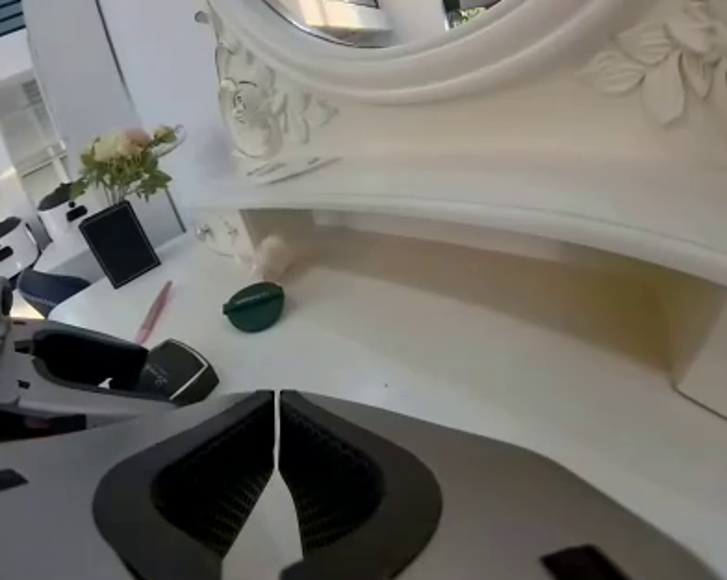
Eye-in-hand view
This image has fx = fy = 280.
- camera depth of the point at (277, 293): 23.0 cm
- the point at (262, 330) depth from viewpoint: 22.2 cm
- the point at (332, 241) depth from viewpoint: 33.2 cm
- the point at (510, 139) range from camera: 19.9 cm
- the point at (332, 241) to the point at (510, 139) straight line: 21.2 cm
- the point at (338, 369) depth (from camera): 18.4 cm
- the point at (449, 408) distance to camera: 15.4 cm
